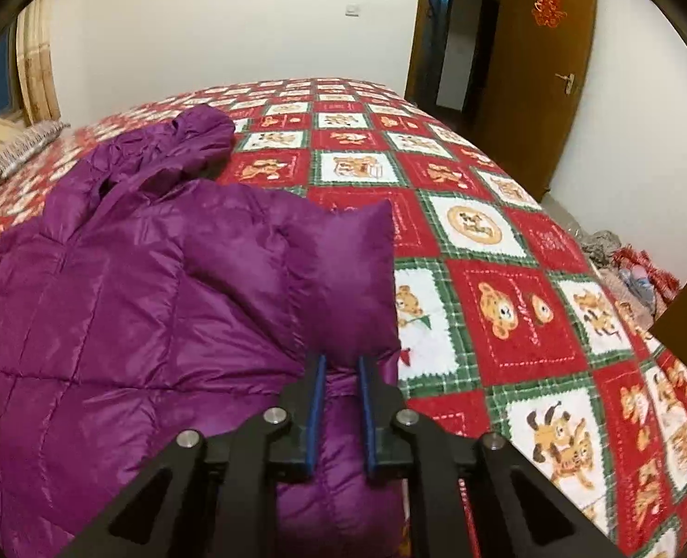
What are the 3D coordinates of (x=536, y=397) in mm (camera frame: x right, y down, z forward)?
(103, 62, 116)

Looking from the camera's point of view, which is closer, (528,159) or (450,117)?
(528,159)

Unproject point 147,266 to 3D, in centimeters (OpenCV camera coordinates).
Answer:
(-11.2, -0.8, 13.4)

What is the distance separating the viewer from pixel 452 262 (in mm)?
184

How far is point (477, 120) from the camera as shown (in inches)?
81.80

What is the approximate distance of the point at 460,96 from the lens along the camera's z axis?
3066mm

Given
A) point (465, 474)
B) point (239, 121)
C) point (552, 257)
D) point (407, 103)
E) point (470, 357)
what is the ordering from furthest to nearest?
1. point (407, 103)
2. point (239, 121)
3. point (552, 257)
4. point (470, 357)
5. point (465, 474)

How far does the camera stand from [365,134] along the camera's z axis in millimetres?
358

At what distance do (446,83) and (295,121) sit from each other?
12.194ft

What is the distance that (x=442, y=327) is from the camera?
5.74 inches

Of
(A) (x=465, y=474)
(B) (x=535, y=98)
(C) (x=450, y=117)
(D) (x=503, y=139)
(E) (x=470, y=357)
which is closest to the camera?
(A) (x=465, y=474)

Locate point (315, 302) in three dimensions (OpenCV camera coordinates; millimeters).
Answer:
(-12, 10, 119)

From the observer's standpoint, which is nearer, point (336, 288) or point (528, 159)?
point (336, 288)

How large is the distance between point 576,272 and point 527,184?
2007 mm

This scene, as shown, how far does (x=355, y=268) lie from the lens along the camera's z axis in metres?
0.123

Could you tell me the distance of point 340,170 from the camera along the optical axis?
10.57 inches

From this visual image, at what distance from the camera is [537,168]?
1544 mm

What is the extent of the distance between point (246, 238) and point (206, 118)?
0.265 meters

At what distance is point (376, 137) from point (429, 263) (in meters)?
0.254

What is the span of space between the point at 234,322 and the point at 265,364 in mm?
25

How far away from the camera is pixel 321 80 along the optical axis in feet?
2.572

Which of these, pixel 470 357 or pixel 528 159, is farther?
pixel 528 159
